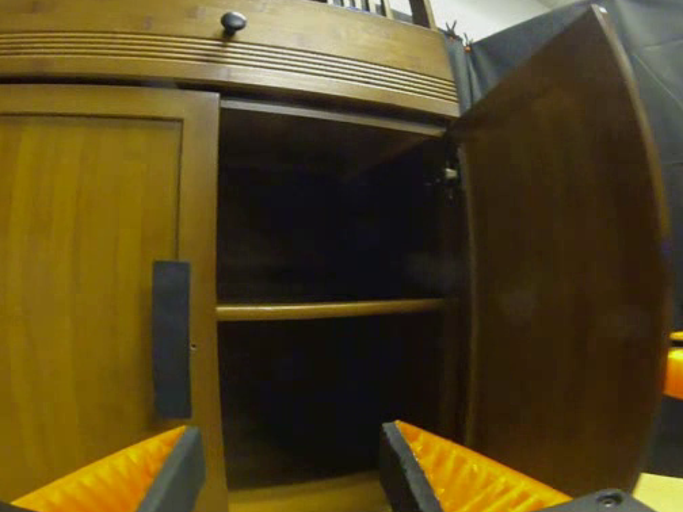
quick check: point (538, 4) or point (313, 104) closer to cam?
point (313, 104)
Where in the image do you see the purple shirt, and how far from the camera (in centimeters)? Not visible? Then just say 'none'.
none
